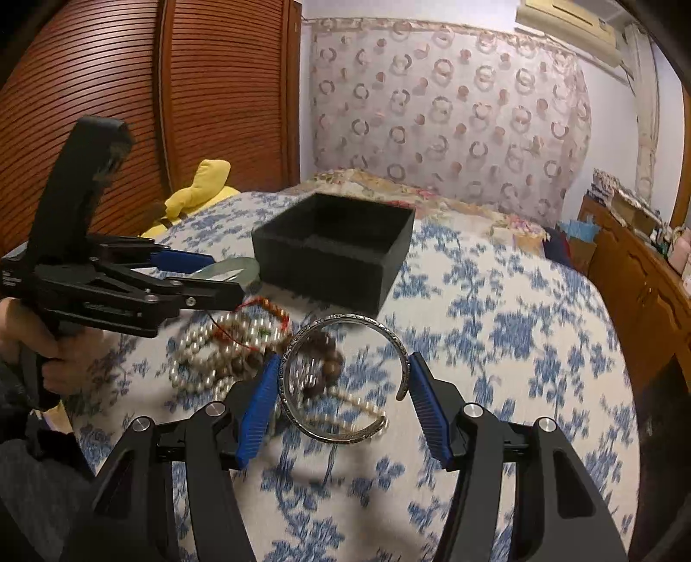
Input: Estimate the distance that separates the spot at pixel (441, 166) and the spot at pixel (200, 108). Measure in cm. Format: JSON
Output: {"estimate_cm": 172.6}
Input: please estimate depth for the spot at pixel (453, 207)
Measure in cm. Format: JSON
Output: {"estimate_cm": 122.9}
Input: Depth comparison between the spot at pixel (441, 166) and the spot at pixel (200, 108): which is farther? Format: JSON
Output: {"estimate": "spot at pixel (441, 166)"}
Input: Tell me how much more distant the spot at pixel (353, 338) is than the spot at pixel (480, 416). Measure in cm. Format: JSON
Output: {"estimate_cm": 14.4}
